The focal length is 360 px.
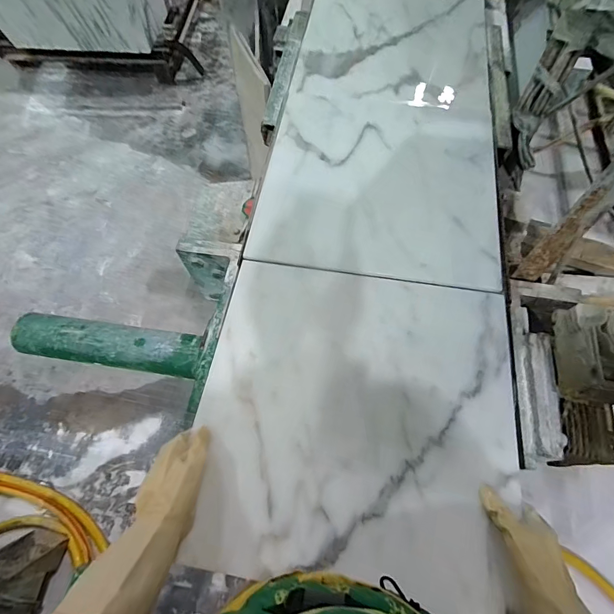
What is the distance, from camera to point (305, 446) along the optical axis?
1.662 ft

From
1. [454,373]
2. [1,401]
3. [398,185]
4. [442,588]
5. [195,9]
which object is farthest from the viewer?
[195,9]

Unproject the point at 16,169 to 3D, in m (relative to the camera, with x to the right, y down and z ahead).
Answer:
(-1.325, -0.628, 1.677)

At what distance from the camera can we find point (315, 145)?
776mm

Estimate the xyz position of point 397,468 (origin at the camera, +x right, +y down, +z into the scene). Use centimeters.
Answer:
(12.3, 22.0, 49.0)

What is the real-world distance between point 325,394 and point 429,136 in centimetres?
59.0

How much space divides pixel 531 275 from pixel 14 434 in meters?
1.624

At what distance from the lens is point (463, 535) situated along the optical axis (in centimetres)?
45.5

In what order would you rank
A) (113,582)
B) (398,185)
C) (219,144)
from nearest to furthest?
(113,582), (398,185), (219,144)

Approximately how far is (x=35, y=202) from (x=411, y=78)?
1631 mm

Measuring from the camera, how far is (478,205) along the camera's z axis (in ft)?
2.272

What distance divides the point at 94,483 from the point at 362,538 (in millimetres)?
1087

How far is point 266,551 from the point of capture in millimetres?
447

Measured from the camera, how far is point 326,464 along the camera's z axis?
1.623 feet

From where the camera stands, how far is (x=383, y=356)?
56.4 cm

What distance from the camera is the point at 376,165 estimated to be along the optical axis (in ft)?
2.464

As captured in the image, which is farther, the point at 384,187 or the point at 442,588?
the point at 384,187

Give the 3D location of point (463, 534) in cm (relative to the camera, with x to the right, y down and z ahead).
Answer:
(19.8, 28.9, 45.6)

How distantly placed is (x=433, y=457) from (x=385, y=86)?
0.796m

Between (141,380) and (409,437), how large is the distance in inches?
42.32

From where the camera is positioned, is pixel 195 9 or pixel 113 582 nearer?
pixel 113 582

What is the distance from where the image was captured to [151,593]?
1.176ft
